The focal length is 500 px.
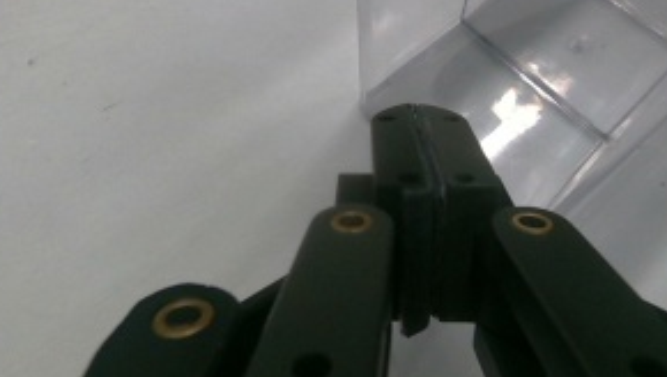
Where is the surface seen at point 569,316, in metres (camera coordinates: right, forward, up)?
(0.029, 0.059, -0.016)

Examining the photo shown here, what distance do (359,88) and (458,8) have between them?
0.041 m

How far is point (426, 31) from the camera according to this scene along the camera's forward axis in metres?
0.144

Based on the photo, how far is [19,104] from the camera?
14.1cm

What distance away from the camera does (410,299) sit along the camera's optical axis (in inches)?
3.41

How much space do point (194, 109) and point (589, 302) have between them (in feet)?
0.360

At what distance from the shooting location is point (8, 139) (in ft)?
0.447

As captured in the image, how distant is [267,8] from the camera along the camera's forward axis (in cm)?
15.1

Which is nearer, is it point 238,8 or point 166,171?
point 166,171

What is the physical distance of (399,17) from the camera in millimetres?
146

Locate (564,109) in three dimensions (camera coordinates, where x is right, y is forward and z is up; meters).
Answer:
(0.063, 0.131, 0.022)

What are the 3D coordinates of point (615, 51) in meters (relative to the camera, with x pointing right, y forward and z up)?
(0.082, 0.138, 0.040)

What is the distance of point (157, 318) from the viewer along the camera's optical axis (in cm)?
6.6

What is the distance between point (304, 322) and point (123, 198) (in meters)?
0.084

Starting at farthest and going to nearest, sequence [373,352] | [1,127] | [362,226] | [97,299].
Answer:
[1,127]
[97,299]
[362,226]
[373,352]

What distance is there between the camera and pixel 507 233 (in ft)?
0.248

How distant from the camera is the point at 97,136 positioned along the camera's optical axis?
0.445ft

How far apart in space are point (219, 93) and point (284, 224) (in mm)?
43

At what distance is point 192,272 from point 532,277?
8.0 cm

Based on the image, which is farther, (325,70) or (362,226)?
(325,70)

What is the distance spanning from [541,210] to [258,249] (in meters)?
0.067

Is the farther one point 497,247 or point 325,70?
point 325,70

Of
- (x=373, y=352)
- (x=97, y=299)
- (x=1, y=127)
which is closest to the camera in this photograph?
(x=373, y=352)
